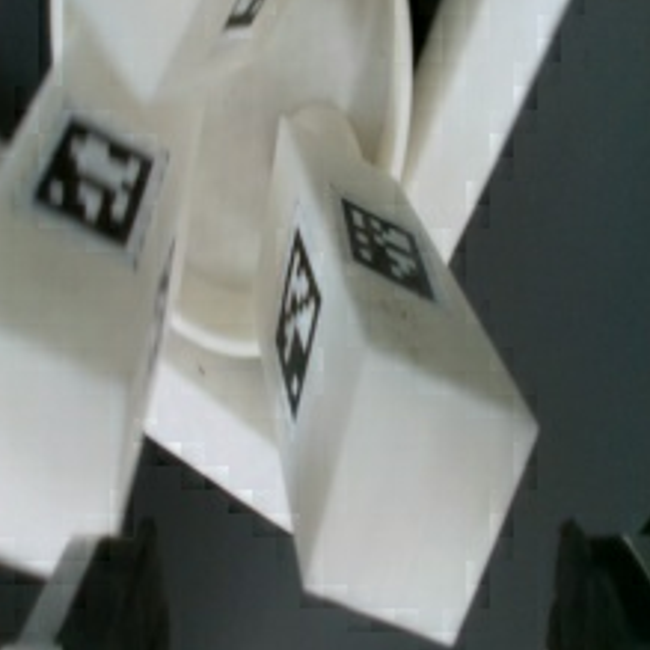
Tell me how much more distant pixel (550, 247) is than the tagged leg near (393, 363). 10cm
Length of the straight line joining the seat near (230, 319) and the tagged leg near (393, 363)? 10cm
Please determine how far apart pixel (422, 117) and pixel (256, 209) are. 7cm
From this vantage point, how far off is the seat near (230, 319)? 17cm
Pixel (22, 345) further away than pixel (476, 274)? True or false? false
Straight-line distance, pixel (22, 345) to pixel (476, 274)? 15cm
